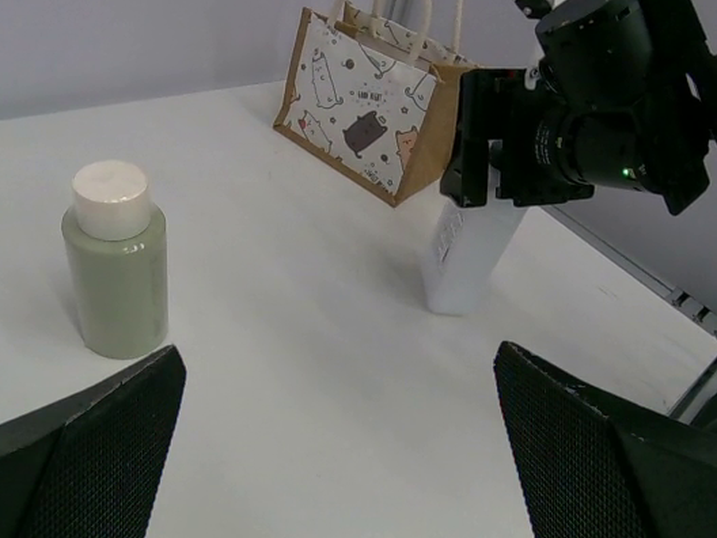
Prompt: Could you estimate how far the point at 272,91 is from the camera (centimeters)?
Response: In this image, the depth of the point at 272,91 is roughly 83.5 cm.

Prompt: Could you estimate how far the point at 46,163 is from the camera (centimeters)?
Response: In this image, the depth of the point at 46,163 is roughly 58.4 cm.

Prompt: Could you estimate how far the point at 258,298 is from the camera (centimeters)?
Response: In this image, the depth of the point at 258,298 is roughly 51.5 cm.

Prompt: Could you estimate how far the point at 352,325 is from the camera (centimeters)?
Response: In this image, the depth of the point at 352,325 is roughly 51.8 cm.

Prompt: Could you estimate how far the point at 265,446 is from the camera (centimeters)?
Response: In this image, the depth of the point at 265,446 is roughly 40.5 cm.

Prompt: Could you estimate how far the point at 280,106 is from the camera (centimeters)?
Response: In this image, the depth of the point at 280,106 is roughly 80.4 cm.

Prompt: Could you estimate how far the point at 174,436 is from the camera (centimeters)?
Response: The distance from the camera to the point at 174,436 is 39.2 cm.

